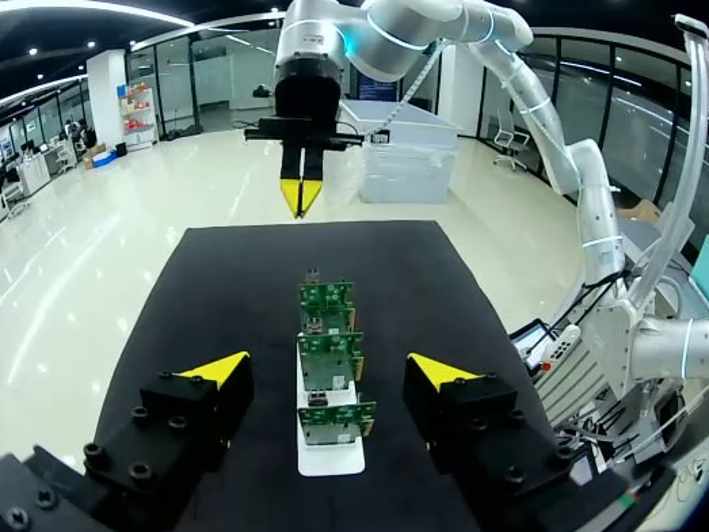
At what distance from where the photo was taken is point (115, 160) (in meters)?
3.84

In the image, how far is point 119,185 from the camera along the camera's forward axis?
2.86m

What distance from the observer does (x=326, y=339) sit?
275mm

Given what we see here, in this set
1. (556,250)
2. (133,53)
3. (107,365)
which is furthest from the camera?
(133,53)

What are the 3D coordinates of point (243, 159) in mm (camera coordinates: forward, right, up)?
(3450, -1489, 1430)

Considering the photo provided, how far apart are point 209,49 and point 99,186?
11.055ft

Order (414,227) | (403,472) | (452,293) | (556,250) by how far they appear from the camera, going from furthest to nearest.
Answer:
(556,250) > (414,227) > (452,293) > (403,472)

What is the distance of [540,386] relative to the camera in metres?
0.67

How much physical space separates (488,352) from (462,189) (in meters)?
3.00

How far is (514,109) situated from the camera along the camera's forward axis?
13.762ft

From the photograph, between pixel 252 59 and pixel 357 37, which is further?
pixel 252 59

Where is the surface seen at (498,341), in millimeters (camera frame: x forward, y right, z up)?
(456, 259, -137)

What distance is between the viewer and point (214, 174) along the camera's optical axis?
3036mm

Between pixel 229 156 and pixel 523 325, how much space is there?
13.022 feet

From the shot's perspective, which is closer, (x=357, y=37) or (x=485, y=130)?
(x=357, y=37)

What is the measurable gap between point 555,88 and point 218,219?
501.2cm

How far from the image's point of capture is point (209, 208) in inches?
93.78

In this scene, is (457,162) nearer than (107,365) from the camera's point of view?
No

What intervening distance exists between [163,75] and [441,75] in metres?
5.66

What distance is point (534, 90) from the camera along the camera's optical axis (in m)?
0.48

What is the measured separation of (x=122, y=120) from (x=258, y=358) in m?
6.37

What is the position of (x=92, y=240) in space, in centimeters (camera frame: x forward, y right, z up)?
(187.1, -250.1, 20.3)

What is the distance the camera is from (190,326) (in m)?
0.44
